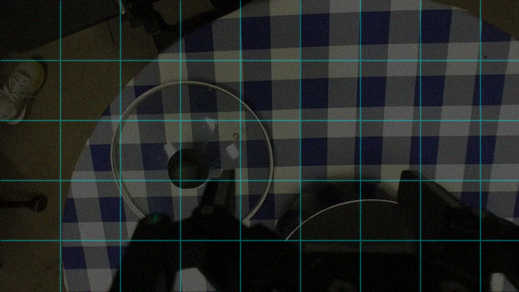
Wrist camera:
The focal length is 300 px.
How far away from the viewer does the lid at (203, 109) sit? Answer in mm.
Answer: 438 mm.
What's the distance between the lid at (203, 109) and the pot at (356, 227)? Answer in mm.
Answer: 286 mm.
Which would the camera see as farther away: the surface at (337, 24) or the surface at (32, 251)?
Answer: The surface at (32, 251).
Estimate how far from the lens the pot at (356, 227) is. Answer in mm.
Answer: 441 mm.
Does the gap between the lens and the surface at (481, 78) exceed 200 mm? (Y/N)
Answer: Y.
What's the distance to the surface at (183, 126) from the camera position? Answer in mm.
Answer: 445 mm.
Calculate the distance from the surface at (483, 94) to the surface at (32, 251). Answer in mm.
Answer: 1743 mm.
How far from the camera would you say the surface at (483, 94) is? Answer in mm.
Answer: 418 mm.
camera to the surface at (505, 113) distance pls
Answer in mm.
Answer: 423 mm.
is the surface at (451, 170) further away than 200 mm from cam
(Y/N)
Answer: Y.
